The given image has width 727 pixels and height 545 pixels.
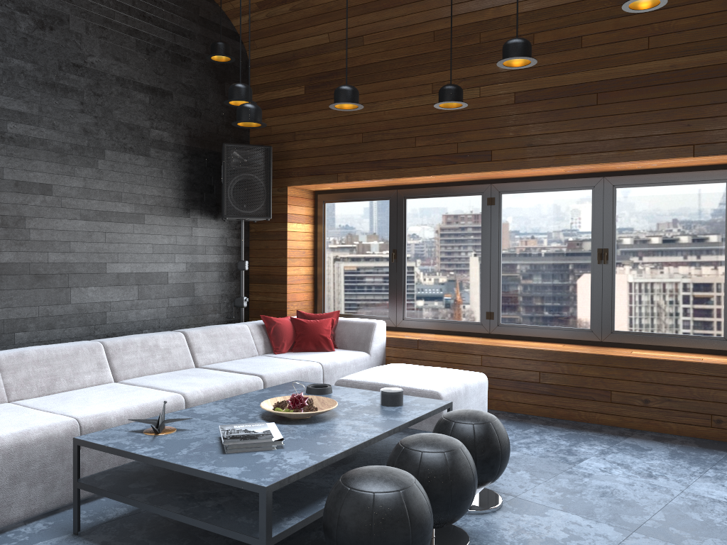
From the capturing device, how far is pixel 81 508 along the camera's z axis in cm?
309

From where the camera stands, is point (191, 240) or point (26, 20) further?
point (191, 240)

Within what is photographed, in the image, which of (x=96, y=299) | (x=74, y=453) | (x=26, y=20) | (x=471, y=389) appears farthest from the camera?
(x=96, y=299)

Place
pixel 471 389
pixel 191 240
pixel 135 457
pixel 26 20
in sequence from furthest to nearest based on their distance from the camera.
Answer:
pixel 191 240 → pixel 26 20 → pixel 471 389 → pixel 135 457

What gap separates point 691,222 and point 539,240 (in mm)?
1170

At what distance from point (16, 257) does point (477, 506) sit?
141 inches

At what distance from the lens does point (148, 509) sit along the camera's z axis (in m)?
2.54

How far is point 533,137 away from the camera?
4972 mm

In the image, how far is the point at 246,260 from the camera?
600 cm

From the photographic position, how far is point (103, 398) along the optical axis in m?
3.55

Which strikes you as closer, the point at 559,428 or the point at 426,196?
the point at 559,428

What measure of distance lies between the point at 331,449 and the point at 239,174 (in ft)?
12.1

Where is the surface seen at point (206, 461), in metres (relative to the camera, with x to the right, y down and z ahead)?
(-0.62, 0.75, 2.48)

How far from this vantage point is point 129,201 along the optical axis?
209 inches

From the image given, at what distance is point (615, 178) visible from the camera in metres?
5.08

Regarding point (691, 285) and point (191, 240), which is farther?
point (191, 240)

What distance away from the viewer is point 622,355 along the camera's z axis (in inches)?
184

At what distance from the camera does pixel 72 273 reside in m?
4.86

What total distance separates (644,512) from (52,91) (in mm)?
4764

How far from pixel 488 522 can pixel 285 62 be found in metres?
4.85

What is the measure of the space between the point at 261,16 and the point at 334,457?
16.0 ft

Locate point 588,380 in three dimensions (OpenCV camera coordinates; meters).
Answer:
(1.70, 0.83, 4.77)

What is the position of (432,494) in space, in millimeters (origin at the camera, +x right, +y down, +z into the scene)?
(280, 902, 2545)
